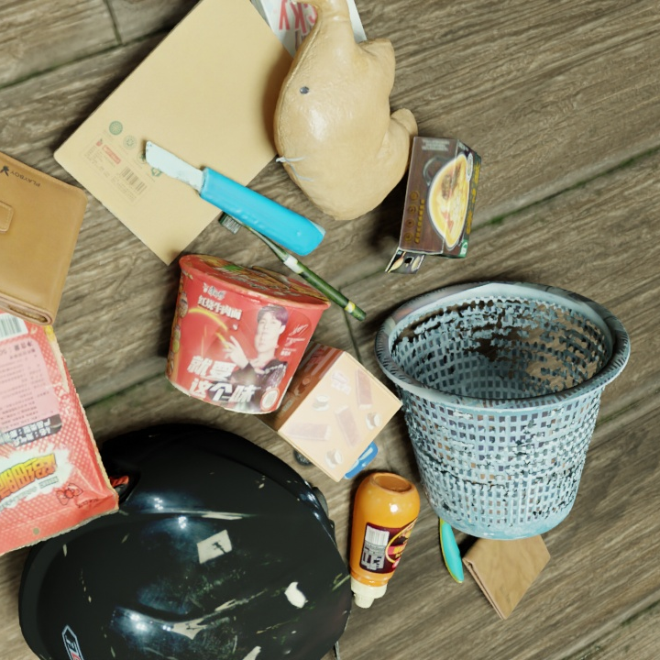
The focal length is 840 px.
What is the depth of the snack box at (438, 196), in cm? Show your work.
Edges: (444, 138), (415, 273)
Physical span parallel to the image plane ≈ 13.1 cm
Apparent span = √((444 − 415)² + (273 − 138)²) = 138 px
Depth = focal length × physical span / apparent span = 840 × 13.1 / 138 = 79.7 cm
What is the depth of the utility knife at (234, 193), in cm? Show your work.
Edges: (144, 153), (318, 245)
Physical span parallel to the image plane ≈ 17.7 cm
Apparent span = √((318 − 144)² + (245 − 153)²) = 197 px
Depth = focal length × physical span / apparent span = 840 × 17.7 / 197 = 75.5 cm
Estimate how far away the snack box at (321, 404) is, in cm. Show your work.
Edges: (292, 378), (375, 438)
Physical span parallel to the image plane ≈ 9.6 cm
Apparent span = √((375 − 292)² + (438 − 378)²) = 102 px
Depth = focal length × physical span / apparent span = 840 × 9.6 / 102 = 79.1 cm
